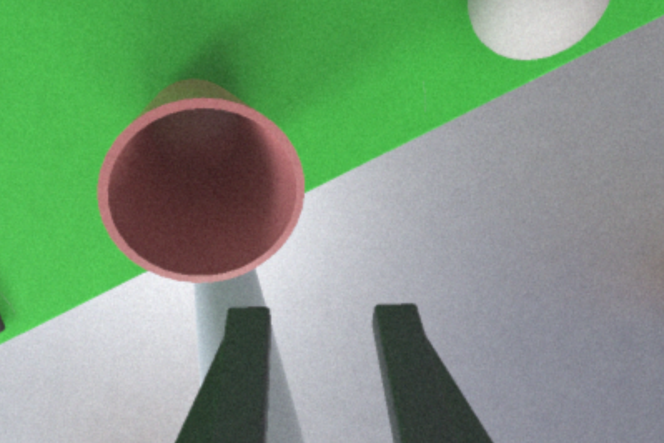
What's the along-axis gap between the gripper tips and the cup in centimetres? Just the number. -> 11.2
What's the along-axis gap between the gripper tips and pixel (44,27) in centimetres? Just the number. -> 12.9
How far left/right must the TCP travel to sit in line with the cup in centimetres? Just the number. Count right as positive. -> -5.0
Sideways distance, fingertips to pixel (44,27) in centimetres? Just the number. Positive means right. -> -10.9
